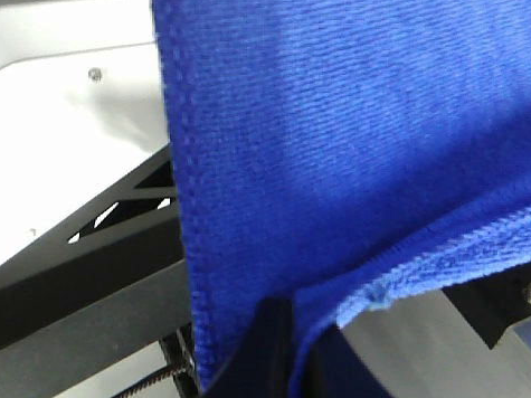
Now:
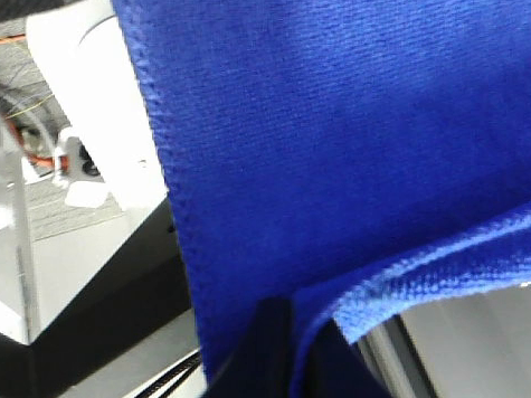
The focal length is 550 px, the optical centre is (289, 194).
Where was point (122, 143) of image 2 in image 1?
[14, 209]
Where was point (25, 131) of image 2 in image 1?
out of view
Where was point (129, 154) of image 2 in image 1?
[20, 223]
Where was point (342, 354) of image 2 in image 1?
on the gripper
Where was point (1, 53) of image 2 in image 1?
out of view
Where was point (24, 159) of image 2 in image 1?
out of view
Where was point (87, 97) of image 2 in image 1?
out of view
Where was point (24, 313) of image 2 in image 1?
out of view
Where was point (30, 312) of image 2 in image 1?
out of view
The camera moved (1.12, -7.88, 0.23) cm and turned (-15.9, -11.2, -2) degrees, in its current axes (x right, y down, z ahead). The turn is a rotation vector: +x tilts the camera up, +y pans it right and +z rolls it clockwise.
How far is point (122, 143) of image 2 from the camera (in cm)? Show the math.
In image 1: (14, 209)
Lens distortion: small
With the camera's turn undone = (14, 209) rotated by (15.9, 11.2, 2) degrees = (134, 50)
Parallax in y = 50 - 143 = -93 px
Pixels from centre = 50 - 194 = -144 px
Depth = (focal length · move down - pixels from centre · move ahead) / parallax = (550 · (-7.88) - (-144) · 0.23) / (-93) = (-4334 - (-33.12)) / (-93) = -4300.88 / (-93) = 46.2 cm
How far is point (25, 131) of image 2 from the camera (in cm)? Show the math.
In image 1: out of view, so can't triangulate
Estimated depth ≈ 128.9 cm
